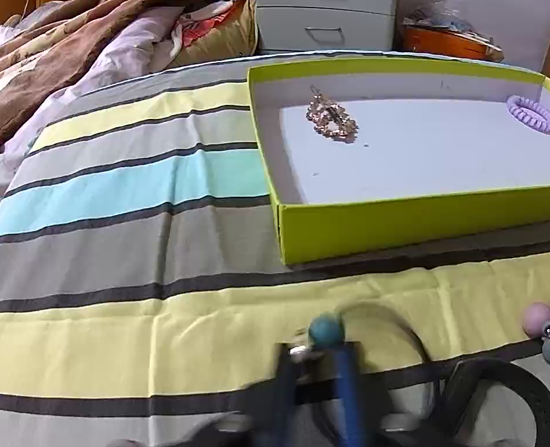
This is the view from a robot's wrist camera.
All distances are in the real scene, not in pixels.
The distance of pixel 206,245 from pixel 130,103 is about twenty centimetres.
The distance from the camera to pixel 435,245 is sixteen centimetres.
Relative to the camera, pixel 398,363 sits at a depth of twelve centimetres.
Going straight from pixel 435,245 to pixel 90,231 covers eighteen centimetres.
The camera sees pixel 90,231 at a depth of eighteen centimetres.
Of pixel 394,94 and pixel 206,245, the more distant from the viewpoint is pixel 394,94.
